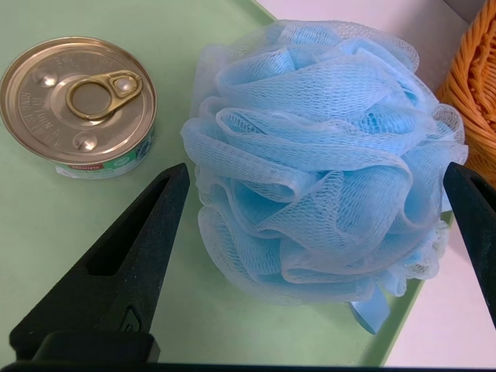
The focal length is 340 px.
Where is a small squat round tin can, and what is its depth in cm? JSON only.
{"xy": [78, 98], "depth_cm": 15.8}
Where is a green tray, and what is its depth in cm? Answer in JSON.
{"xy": [32, 215], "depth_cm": 17.0}
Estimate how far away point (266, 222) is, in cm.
12.2
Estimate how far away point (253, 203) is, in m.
0.128
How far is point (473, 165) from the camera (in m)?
0.220
